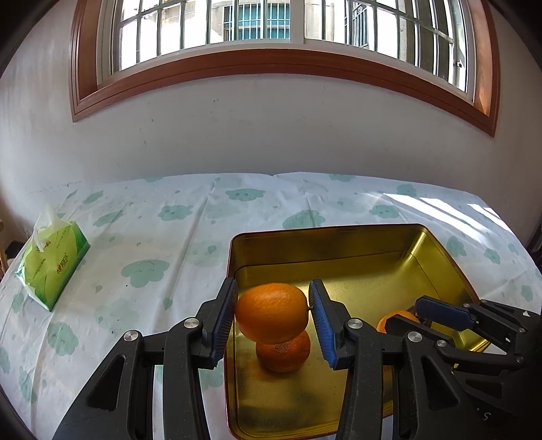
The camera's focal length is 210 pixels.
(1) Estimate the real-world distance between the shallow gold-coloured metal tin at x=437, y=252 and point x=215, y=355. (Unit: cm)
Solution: about 24.9 cm
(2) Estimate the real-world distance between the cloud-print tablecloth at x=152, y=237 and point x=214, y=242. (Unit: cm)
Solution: about 9.8 cm
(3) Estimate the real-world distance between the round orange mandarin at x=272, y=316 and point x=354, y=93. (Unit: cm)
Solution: about 53.7 cm
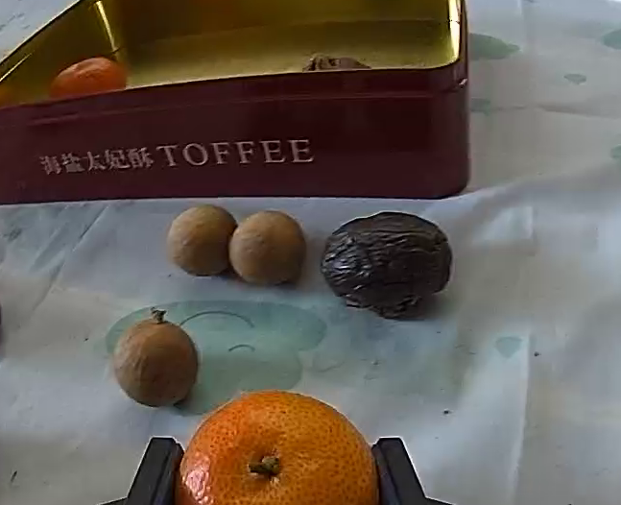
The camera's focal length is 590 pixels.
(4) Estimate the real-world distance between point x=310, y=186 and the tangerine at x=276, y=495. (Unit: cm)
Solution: about 14.5 cm
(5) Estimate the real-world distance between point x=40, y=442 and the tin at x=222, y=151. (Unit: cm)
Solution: about 12.2 cm
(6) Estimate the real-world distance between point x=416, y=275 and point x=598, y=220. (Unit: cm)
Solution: about 8.2 cm
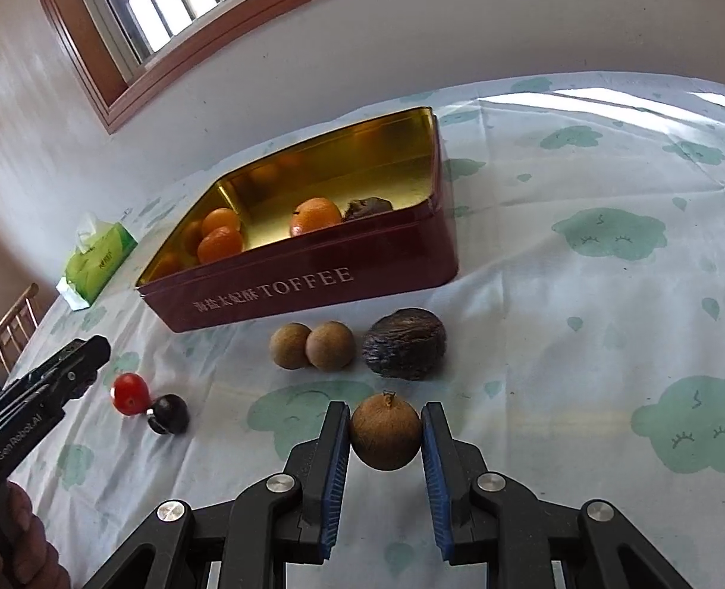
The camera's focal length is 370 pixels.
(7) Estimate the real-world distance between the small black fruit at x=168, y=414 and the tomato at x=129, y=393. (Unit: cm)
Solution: about 5.4 cm
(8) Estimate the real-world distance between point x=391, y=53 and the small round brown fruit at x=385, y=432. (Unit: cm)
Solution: about 64.5 cm
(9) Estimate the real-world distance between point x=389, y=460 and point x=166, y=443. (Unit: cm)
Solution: about 16.1 cm
